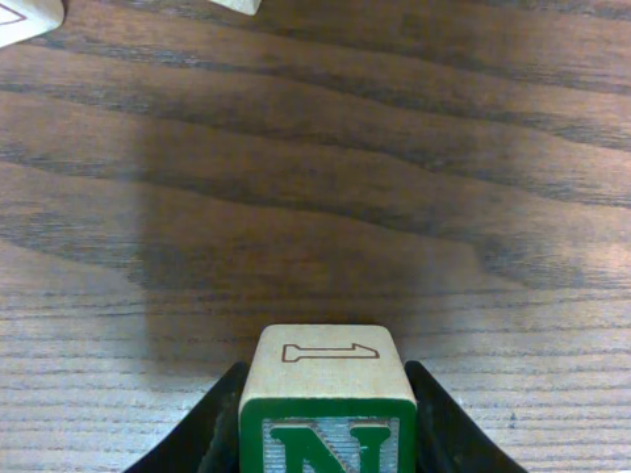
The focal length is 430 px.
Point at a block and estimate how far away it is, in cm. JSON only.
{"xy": [326, 413], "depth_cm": 6.9}
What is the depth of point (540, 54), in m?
0.092
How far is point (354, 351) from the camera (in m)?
0.085
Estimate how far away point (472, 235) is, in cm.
9.9
